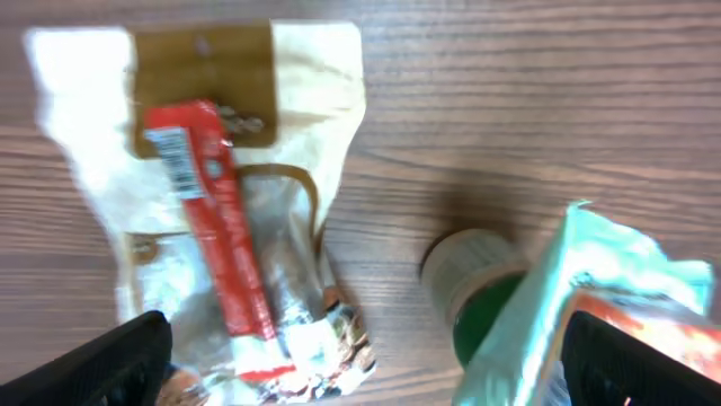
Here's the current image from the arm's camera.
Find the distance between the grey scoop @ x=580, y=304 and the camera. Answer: not visible
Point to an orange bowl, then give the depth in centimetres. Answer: not visible
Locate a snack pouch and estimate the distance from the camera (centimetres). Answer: x=225, y=203, 18.5 centimeters
